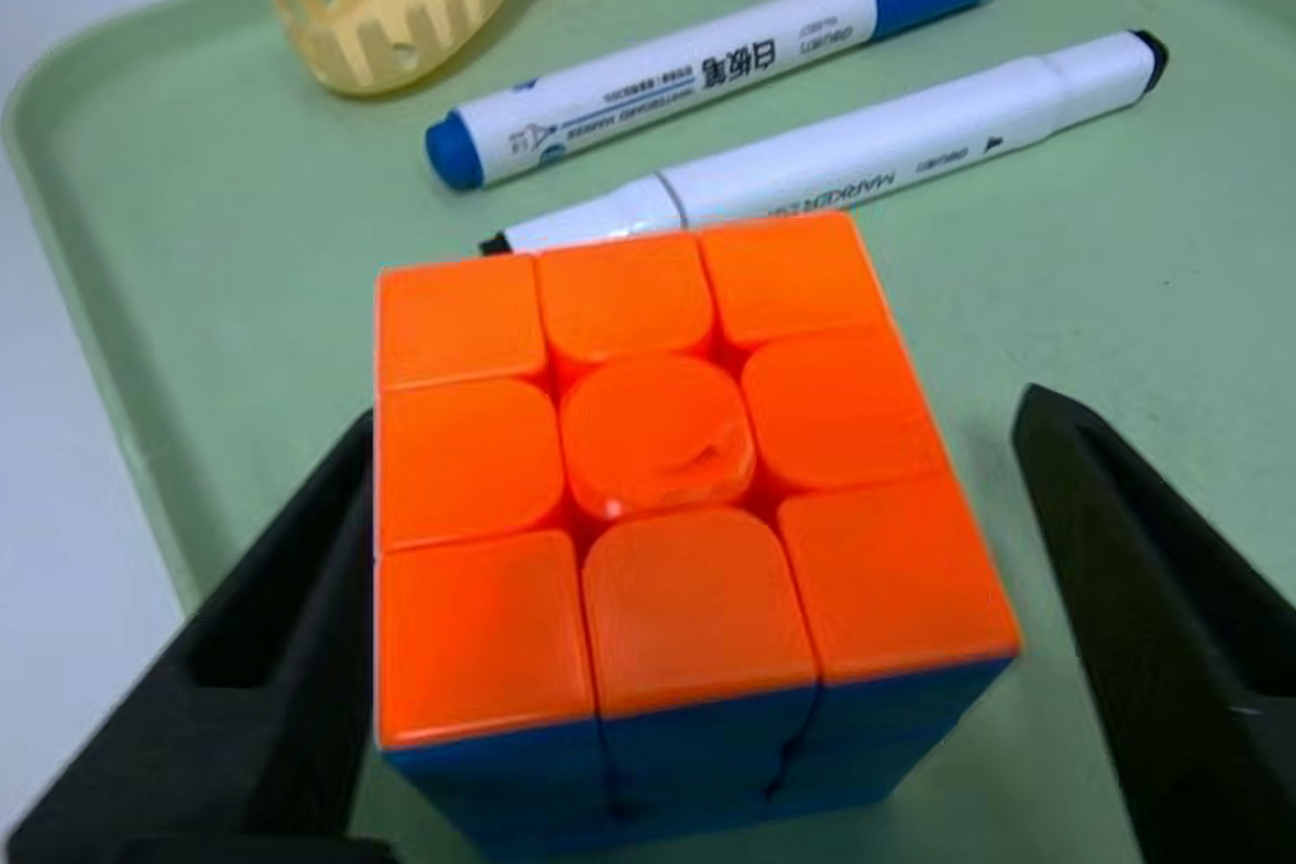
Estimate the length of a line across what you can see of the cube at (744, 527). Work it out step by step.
Physical size ~ 5.4 cm
Edge pixels: (376, 577), (963, 498)
Apparent size = sqrt((963 - 376)**2 + (577 - 498)**2) = 592 px
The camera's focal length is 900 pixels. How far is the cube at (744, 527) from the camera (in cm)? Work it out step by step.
Depth = focal length * physical size / apparent size = 900 * 5.4 / 592 = 8.2 cm
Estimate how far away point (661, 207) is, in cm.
16.3
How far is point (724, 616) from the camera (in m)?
0.08
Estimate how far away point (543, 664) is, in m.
0.07
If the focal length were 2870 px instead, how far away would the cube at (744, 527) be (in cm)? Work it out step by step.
Depth = focal length * physical size / apparent size = 2870 * 5.4 / 592 = 26.2 cm
